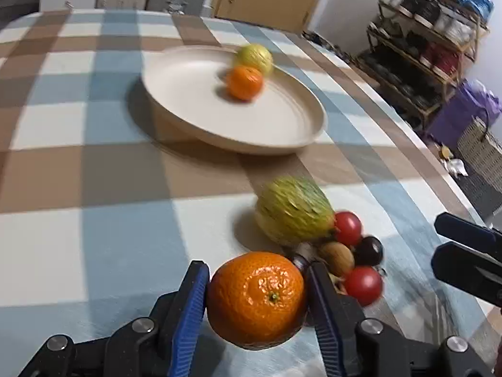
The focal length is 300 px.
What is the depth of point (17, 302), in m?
0.113
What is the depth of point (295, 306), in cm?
10.7
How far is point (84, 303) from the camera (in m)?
0.132
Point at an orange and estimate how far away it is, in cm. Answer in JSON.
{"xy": [257, 298], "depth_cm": 10.3}
